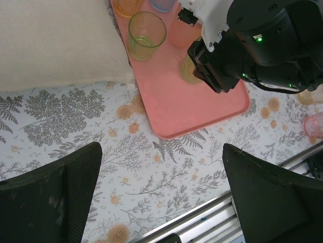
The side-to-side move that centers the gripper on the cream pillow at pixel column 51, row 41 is 15.8 cm left.
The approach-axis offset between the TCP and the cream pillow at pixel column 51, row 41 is 18.3 cm.
